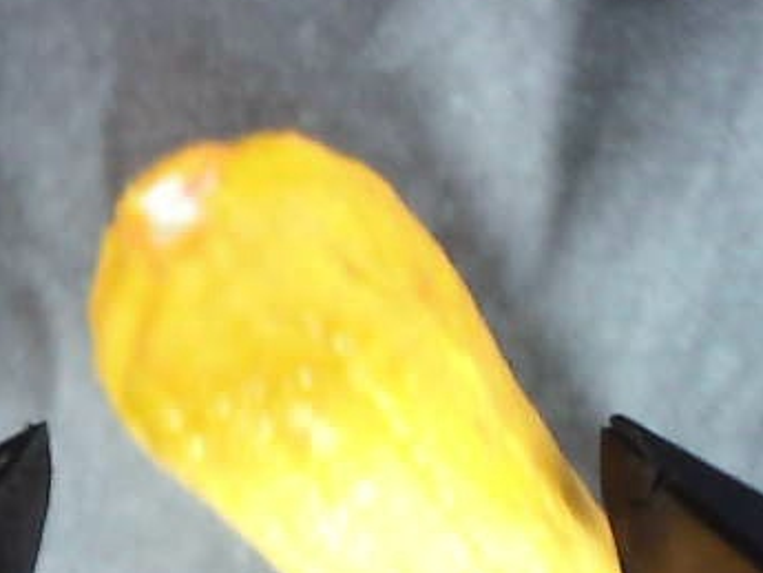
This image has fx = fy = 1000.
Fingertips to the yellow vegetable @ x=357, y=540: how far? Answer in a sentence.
The separation between the fingertips and the yellow vegetable @ x=357, y=540 measures 1.6 cm.
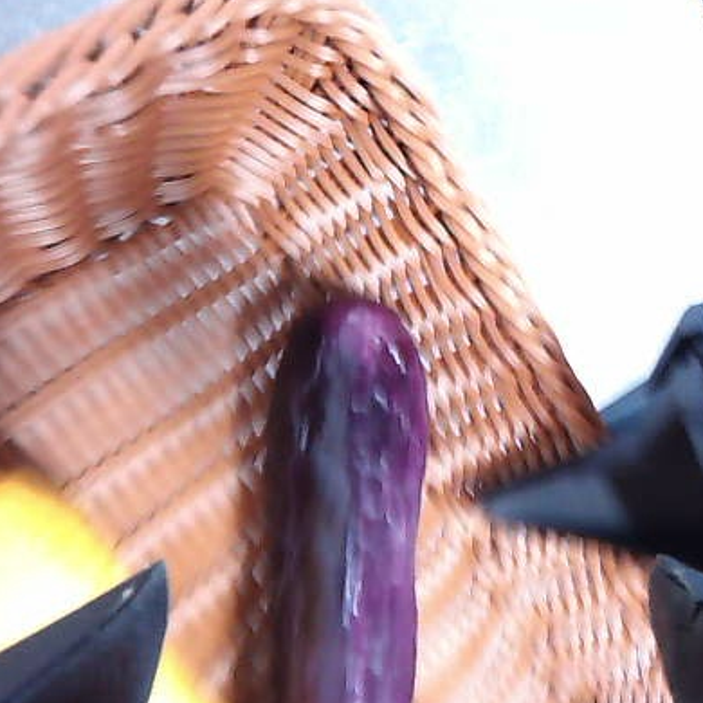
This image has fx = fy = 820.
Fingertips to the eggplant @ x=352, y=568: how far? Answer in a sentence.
The separation between the fingertips and the eggplant @ x=352, y=568 measures 9.0 cm.
